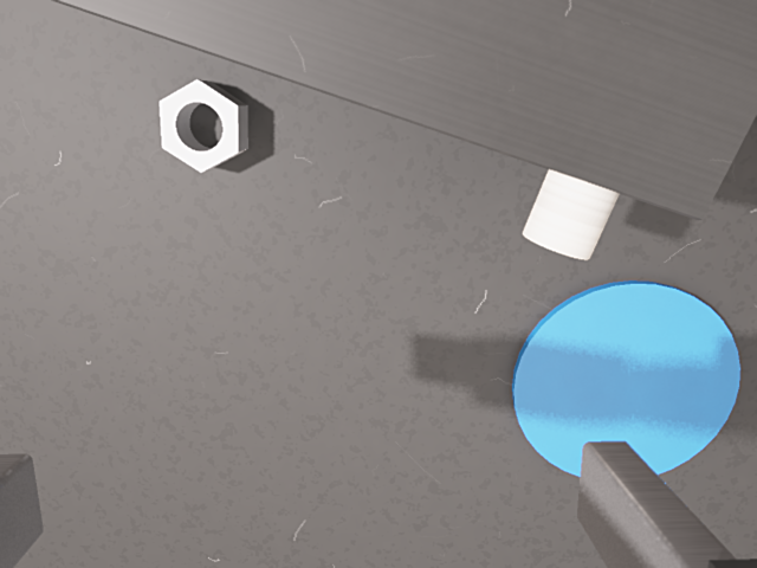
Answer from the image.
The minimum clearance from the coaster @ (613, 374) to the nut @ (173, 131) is 12.7 cm.
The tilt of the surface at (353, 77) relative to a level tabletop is 0°.
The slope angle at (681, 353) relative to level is 0°.
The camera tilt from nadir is 18°.
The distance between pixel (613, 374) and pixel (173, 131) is 18.4 cm.
